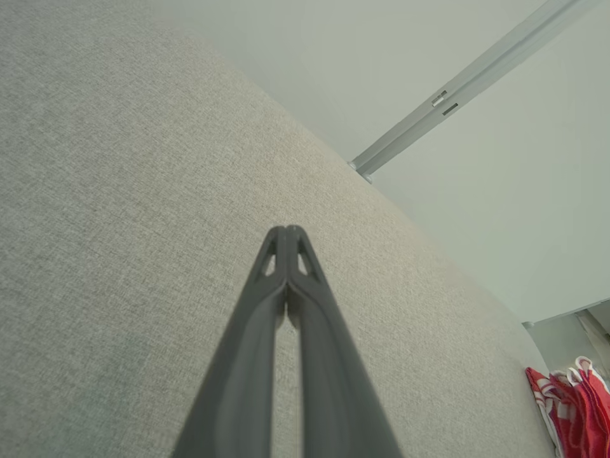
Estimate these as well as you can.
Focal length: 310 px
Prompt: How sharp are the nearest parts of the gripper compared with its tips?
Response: Blurrier than the tips

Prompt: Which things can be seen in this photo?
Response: A grey gripper, a textured grey surface, pale panels with a metal strip, and red and white fabric

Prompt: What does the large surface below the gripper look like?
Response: It is a plain, light grey surface with a fine, fabric-like texture.

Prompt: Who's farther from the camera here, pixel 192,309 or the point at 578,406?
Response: the point at 578,406

